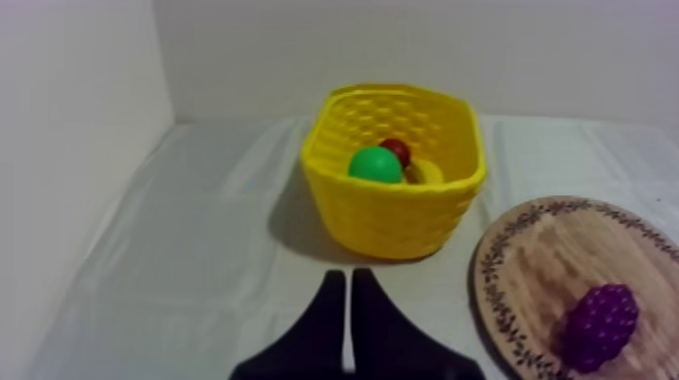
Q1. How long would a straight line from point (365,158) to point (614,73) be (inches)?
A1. 21.6 in

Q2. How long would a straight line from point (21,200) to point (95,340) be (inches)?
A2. 7.1 in

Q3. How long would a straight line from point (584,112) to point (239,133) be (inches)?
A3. 25.8 in

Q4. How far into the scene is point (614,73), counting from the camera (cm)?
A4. 58.4 cm

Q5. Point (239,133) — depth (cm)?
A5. 67.8 cm

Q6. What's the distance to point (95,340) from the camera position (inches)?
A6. 13.6 in

